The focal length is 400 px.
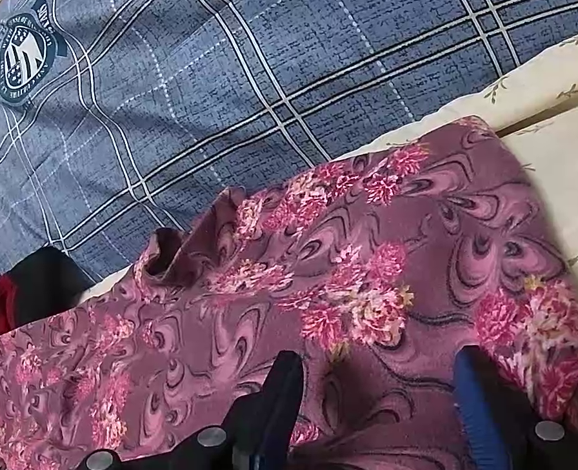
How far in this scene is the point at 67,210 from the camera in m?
0.376

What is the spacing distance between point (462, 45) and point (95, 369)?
33.6 centimetres

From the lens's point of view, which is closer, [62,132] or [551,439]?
[551,439]

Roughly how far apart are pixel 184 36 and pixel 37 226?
284 mm

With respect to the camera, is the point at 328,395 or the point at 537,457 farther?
the point at 328,395

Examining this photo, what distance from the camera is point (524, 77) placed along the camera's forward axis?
196mm

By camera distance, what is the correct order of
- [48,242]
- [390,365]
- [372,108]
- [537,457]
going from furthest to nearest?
1. [48,242]
2. [372,108]
3. [390,365]
4. [537,457]

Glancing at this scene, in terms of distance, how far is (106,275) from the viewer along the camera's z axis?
15.40 inches

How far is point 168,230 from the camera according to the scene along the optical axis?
32.8cm

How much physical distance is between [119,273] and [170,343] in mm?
190

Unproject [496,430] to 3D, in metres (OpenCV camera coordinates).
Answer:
(0.040, 0.040, 0.065)

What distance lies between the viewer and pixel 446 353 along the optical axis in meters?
0.108

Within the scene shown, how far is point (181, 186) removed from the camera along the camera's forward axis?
32.3cm

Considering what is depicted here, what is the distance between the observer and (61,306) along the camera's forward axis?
39.4 centimetres

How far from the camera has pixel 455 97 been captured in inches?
9.14

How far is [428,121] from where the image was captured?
234mm

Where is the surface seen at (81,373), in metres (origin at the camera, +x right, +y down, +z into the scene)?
(-0.166, 0.102, 0.266)

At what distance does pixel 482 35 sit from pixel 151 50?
0.813 ft

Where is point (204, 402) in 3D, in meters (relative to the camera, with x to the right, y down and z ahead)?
(-0.039, 0.071, 0.158)

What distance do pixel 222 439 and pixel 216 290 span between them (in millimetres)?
149

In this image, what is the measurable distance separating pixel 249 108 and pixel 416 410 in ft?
0.776

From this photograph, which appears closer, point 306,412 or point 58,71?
point 306,412

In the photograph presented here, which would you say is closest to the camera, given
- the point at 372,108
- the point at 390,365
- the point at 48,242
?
the point at 390,365
